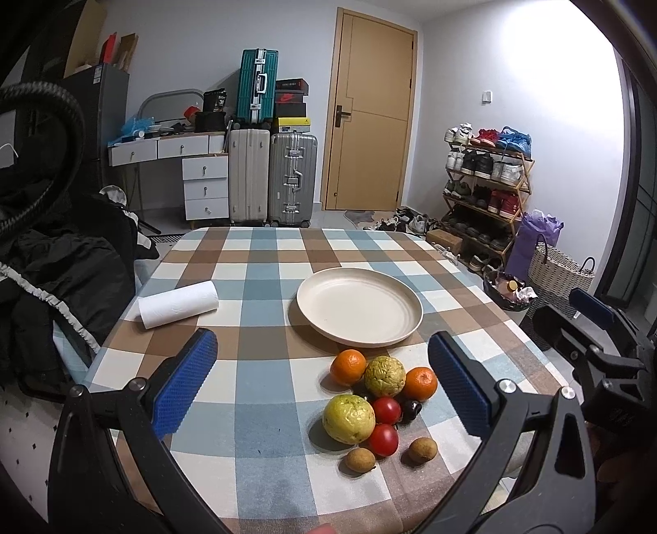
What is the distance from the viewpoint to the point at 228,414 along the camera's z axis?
234mm

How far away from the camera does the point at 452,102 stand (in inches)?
70.35

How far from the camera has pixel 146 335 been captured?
313 mm

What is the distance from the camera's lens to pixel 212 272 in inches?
19.96

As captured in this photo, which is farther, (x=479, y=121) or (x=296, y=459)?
(x=479, y=121)

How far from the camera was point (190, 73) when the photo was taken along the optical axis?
4.989 feet

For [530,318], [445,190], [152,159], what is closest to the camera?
[530,318]

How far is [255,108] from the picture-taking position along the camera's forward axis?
5.156 ft

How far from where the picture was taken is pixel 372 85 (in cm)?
200.1

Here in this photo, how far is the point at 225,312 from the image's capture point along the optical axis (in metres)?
0.398

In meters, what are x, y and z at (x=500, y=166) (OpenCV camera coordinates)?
(1.253, -0.636, 1.364)

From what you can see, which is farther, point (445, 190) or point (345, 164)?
point (345, 164)

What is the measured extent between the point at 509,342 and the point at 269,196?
182.5 cm

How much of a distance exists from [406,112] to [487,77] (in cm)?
101.0

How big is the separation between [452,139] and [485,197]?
532mm

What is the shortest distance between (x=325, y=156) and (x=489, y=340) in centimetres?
222.2

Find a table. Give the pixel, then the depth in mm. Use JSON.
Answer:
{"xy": [263, 263], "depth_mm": 569}

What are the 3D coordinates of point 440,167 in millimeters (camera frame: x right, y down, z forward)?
(1158, -885, 2177)
